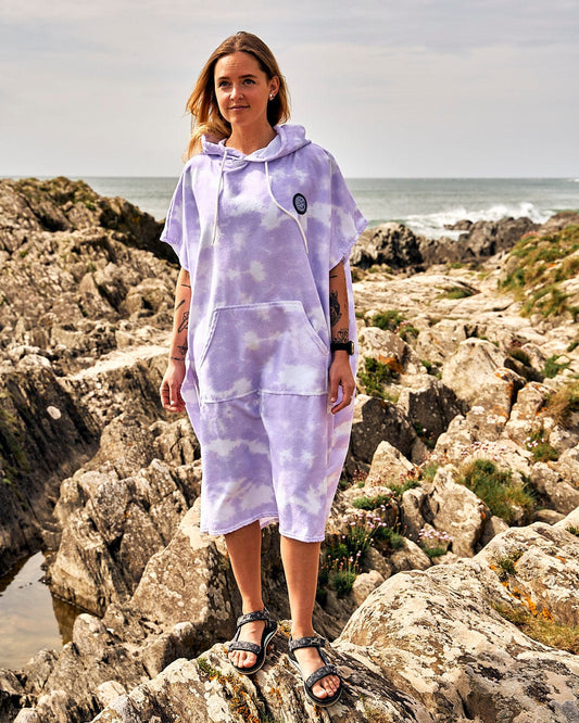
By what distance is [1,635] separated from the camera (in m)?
7.72

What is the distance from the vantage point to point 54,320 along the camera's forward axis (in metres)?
16.3

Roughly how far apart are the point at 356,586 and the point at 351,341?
3.74 m

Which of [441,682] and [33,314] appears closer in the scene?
[441,682]

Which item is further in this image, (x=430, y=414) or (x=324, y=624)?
(x=430, y=414)

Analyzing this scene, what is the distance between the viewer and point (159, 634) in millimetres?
5797

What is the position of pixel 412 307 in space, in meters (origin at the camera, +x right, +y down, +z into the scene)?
(3.35, -1.47, 18.47)

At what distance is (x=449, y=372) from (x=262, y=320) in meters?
9.19

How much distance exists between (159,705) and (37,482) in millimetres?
8692

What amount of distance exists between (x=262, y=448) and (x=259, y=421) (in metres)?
0.13

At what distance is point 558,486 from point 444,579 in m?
4.82

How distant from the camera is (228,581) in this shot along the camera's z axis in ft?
19.1

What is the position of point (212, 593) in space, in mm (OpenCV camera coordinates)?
(-650, 1954, 5699)

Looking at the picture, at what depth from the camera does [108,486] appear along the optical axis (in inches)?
324

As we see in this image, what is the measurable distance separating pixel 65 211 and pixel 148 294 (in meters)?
7.66

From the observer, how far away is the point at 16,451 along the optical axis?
11.0 m

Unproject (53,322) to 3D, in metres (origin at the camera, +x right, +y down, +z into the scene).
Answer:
(-5.66, -0.93, 16.23)

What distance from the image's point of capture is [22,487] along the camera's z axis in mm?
10461

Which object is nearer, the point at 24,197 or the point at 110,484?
the point at 110,484

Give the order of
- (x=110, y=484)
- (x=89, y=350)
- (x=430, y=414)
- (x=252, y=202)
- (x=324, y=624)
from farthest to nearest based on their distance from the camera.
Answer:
(x=89, y=350) → (x=430, y=414) → (x=110, y=484) → (x=324, y=624) → (x=252, y=202)

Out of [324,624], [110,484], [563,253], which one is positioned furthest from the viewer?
[563,253]

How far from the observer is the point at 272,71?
3.13m

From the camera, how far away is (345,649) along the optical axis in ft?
11.9
